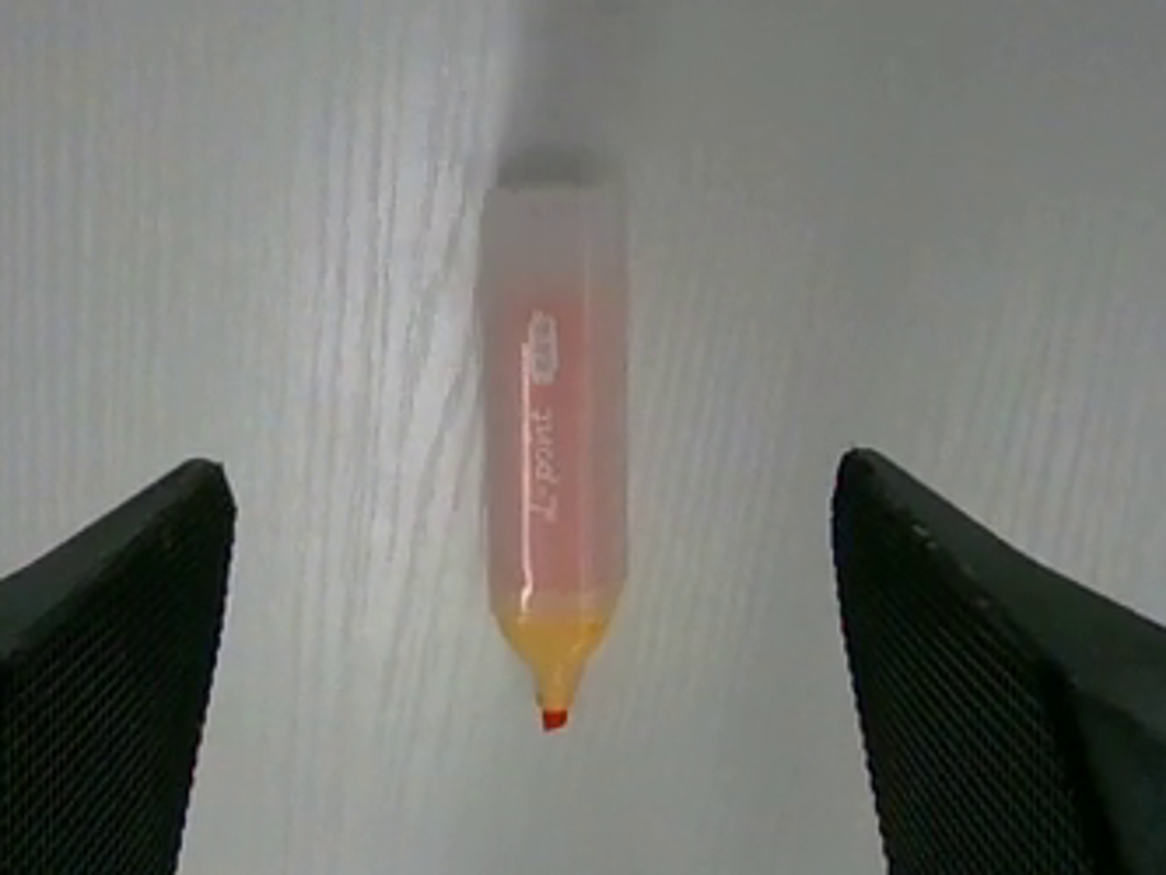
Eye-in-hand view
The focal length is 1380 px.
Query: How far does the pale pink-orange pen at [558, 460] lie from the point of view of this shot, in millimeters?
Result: 247 mm
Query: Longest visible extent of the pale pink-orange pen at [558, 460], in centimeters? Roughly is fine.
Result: 10 cm
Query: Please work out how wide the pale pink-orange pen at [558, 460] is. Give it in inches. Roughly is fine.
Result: 1 in
